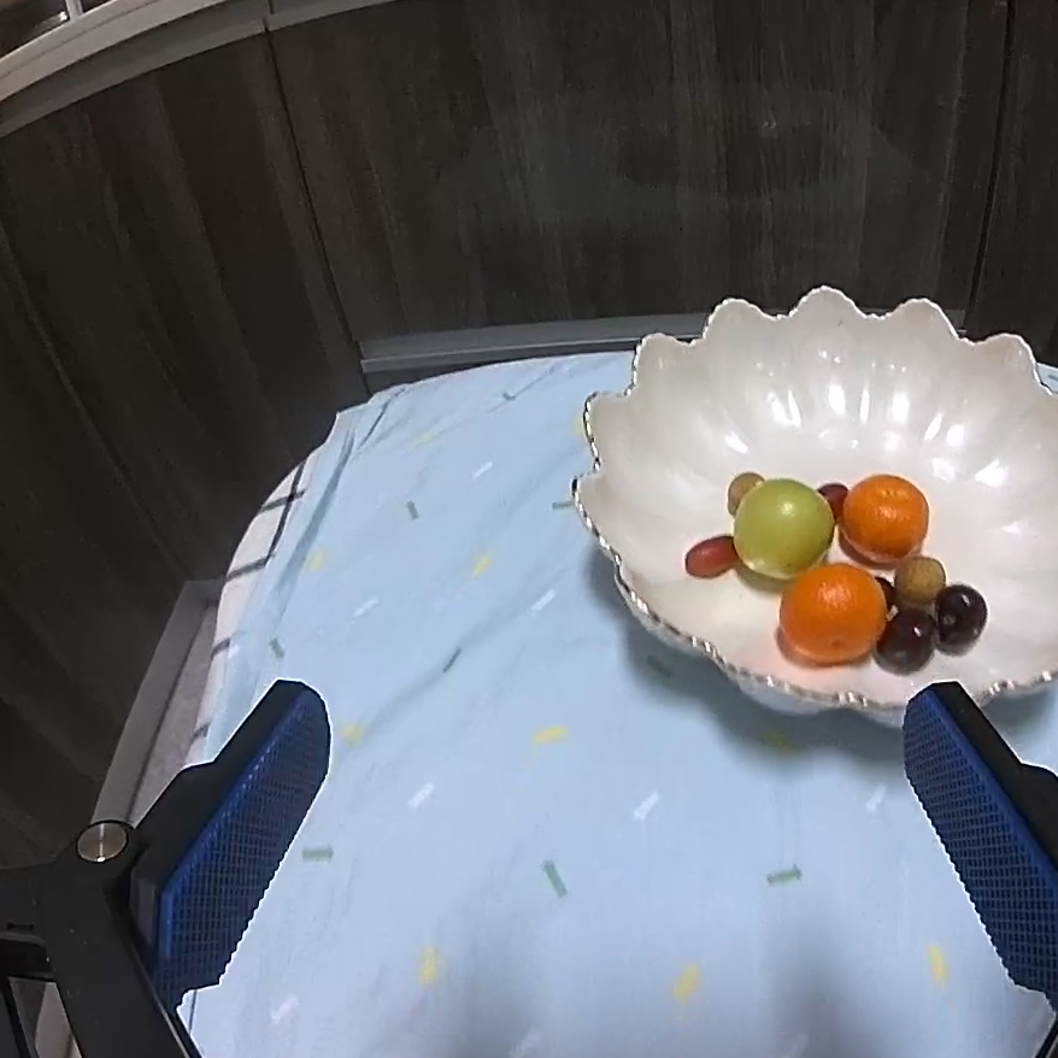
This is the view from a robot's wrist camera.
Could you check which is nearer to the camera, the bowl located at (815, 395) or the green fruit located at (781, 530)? the green fruit
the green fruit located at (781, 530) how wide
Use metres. 0.047 metres
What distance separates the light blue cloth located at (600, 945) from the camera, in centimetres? 24.3 centimetres
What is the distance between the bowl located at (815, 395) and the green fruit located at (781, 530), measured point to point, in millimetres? 136 millimetres
